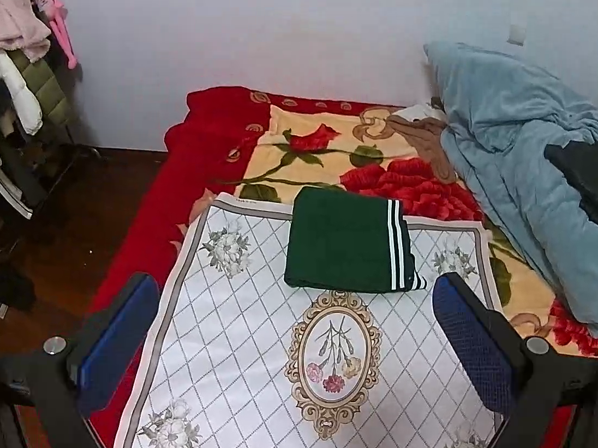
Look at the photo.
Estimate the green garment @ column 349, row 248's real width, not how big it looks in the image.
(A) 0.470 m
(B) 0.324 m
(B)
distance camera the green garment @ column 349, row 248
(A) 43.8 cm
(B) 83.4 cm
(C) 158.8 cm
(B)
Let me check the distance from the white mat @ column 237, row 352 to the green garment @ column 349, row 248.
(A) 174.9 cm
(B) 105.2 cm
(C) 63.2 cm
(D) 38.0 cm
(D)
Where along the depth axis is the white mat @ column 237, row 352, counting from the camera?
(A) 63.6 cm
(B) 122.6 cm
(A)
